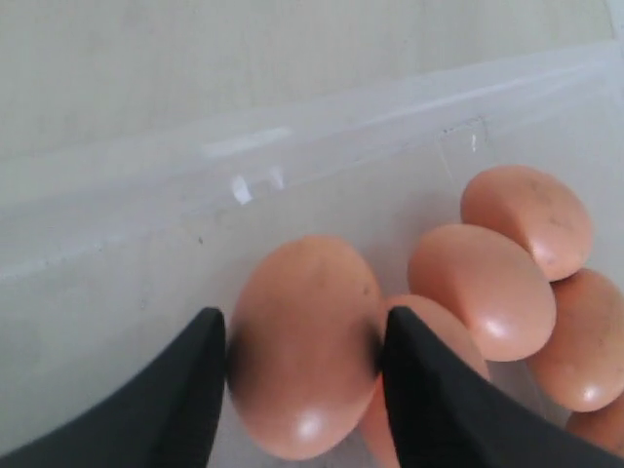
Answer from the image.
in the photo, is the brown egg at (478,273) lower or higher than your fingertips higher
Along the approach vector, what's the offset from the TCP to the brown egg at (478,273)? 38 millimeters
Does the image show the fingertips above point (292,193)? no
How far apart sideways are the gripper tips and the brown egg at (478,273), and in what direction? 55 millimeters to the right
